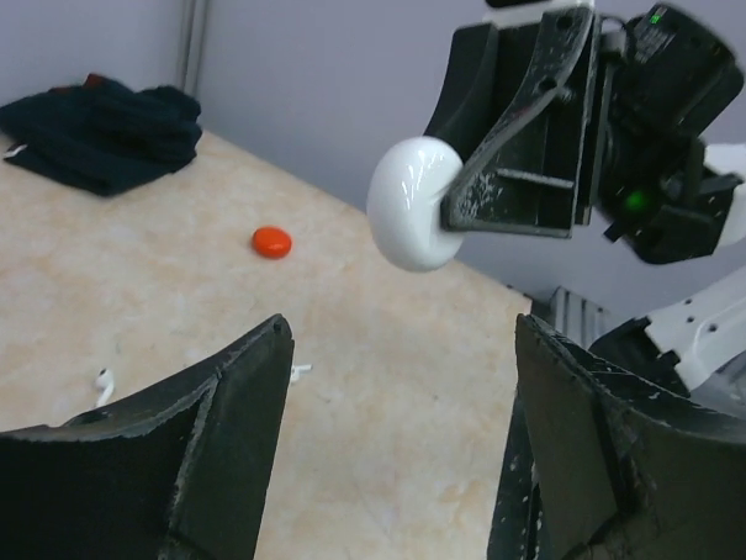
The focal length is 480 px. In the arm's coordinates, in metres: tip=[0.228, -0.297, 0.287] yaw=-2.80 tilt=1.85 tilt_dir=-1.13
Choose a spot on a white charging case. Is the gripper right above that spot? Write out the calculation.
White charging case: at (416, 202)
Where the gripper would land: below the image
Offset right in the image ≈ -0.005 m
Offset up in the image ≈ 0.030 m
Image right, in the arm's axes = (cos(yaw), sin(yaw)) = (cos(-2.80), sin(-2.80)) = (-0.942, -0.335)
Image up, in the arm's axes = (-sin(yaw), cos(yaw)) = (0.335, -0.942)
Move = offset right · image right + offset up · image up = -0.005 · (-0.942, -0.335) + 0.030 · (0.335, -0.942) = (0.015, -0.027) m
New position = tip + move = (0.228, -0.297) + (0.015, -0.027) = (0.243, -0.324) m
Length of the move = √(0.015² + (-0.027)²) = 0.031 m
Lined up (within 0.02 m)? 0.031 ≥ 0.02, so no
